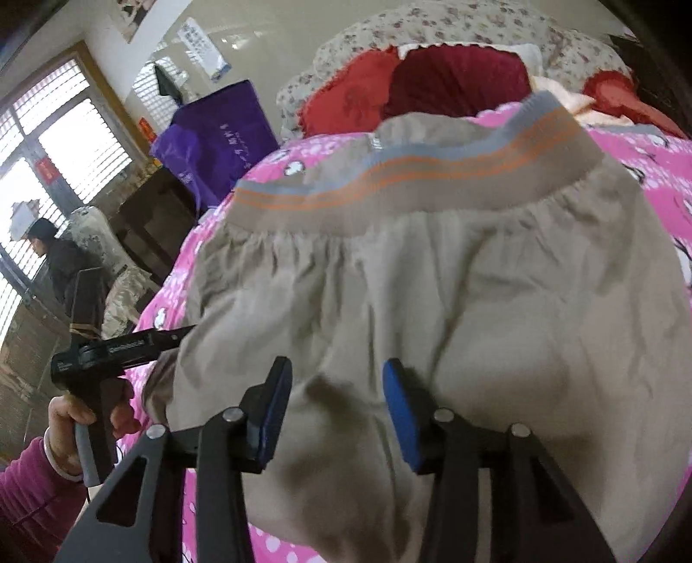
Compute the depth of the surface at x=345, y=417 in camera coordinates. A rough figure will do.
5 in.

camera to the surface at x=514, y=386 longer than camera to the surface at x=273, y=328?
No.

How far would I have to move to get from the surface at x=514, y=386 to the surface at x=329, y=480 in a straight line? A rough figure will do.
4 in.

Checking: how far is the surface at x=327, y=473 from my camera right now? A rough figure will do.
4 in.

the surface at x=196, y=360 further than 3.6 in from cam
Yes.

